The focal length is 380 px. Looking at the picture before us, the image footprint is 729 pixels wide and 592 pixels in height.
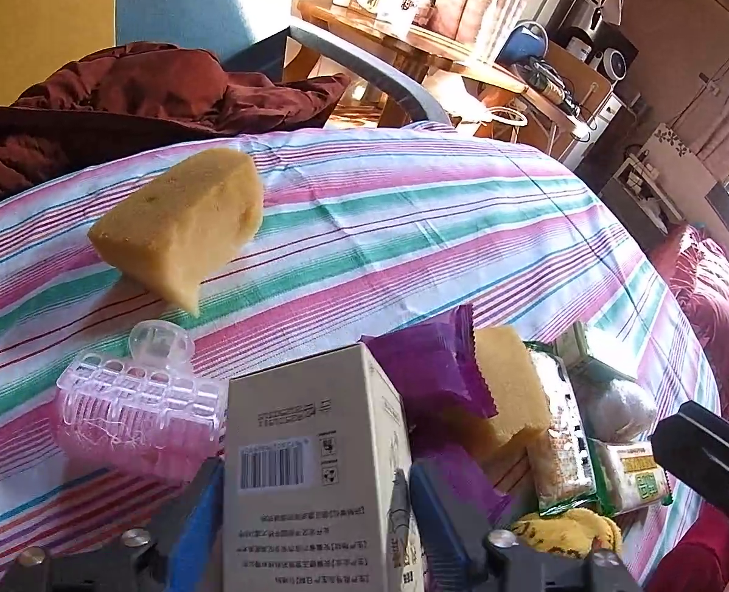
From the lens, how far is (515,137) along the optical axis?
1536 millimetres

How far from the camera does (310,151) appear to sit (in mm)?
296

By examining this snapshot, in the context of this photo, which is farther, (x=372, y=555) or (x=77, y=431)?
(x=77, y=431)

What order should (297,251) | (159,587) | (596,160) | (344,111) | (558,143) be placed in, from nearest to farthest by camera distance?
1. (159,587)
2. (297,251)
3. (344,111)
4. (558,143)
5. (596,160)

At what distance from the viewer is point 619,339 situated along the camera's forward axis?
0.31 m

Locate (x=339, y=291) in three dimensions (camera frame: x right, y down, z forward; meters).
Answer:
(-0.014, -0.003, 0.214)

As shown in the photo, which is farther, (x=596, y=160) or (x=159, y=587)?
(x=596, y=160)

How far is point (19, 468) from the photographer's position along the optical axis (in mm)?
94

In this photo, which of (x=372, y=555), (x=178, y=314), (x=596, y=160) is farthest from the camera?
(x=596, y=160)

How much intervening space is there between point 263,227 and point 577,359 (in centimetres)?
22.4

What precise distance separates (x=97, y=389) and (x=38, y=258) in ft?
0.40

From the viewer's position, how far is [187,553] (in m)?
0.06

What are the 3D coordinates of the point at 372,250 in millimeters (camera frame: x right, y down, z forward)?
(6, -29, 243)

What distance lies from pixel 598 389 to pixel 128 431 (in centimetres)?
27.9

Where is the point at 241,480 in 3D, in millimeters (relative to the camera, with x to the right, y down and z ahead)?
(-34, 51, 91)

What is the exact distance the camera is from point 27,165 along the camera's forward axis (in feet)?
0.74

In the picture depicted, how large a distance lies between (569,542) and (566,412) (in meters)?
0.09

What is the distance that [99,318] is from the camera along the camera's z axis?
0.15 m

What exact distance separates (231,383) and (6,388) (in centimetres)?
12.3

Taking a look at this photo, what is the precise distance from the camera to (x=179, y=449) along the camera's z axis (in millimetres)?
106

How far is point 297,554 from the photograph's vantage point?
0.07m

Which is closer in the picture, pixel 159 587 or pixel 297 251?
pixel 159 587

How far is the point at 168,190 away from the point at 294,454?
0.13 metres
